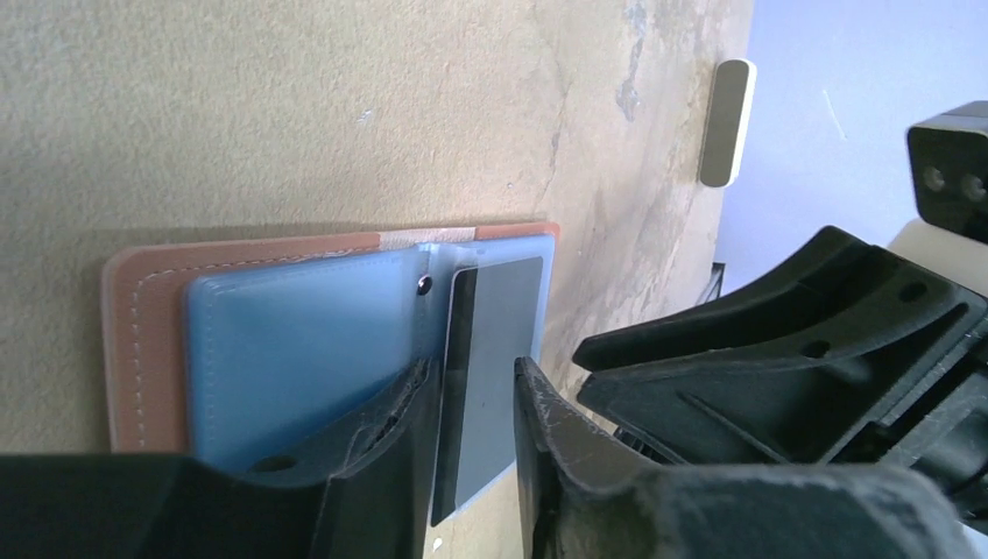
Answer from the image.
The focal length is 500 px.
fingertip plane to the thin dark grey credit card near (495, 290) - 1.3 inches
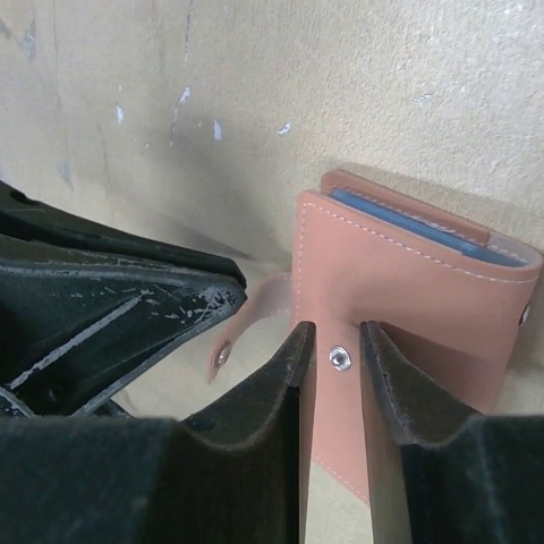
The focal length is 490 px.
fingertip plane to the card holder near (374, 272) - 0.4 inches
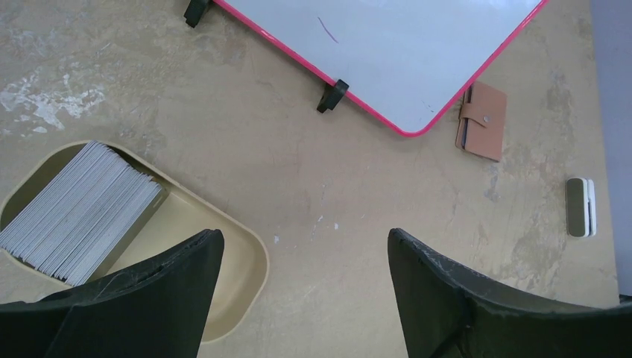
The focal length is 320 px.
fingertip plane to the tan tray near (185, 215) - 3.7 inches
